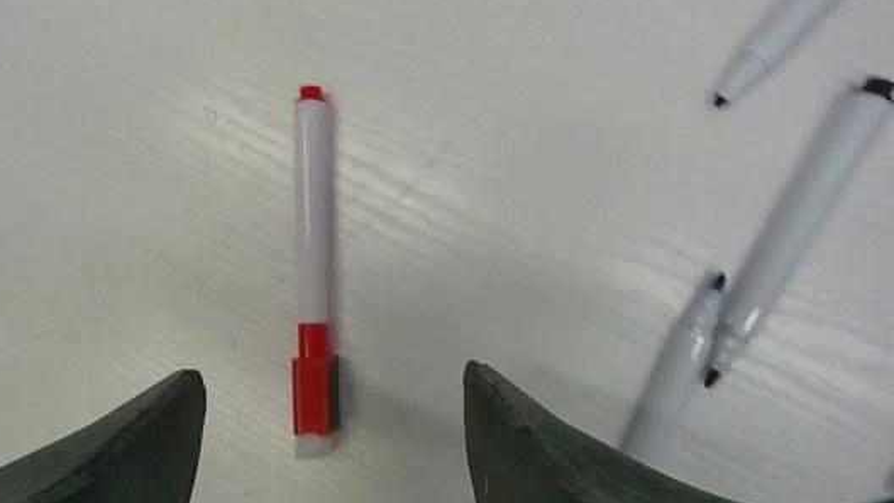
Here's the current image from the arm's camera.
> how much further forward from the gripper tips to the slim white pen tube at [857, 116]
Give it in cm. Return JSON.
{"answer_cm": 6.3}
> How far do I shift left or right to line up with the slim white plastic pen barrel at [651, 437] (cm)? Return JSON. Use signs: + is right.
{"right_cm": 8.9}
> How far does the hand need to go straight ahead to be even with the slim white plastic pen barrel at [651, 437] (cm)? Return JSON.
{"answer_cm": 0.8}
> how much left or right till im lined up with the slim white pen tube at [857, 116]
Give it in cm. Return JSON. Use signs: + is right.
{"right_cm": 13.5}
